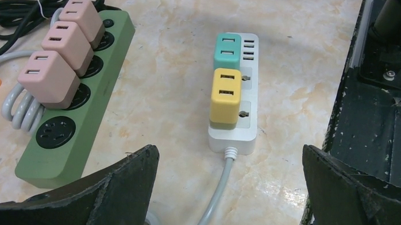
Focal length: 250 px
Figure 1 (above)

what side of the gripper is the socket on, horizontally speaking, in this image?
left

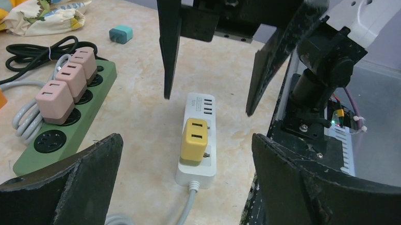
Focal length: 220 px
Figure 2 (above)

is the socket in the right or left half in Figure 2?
left

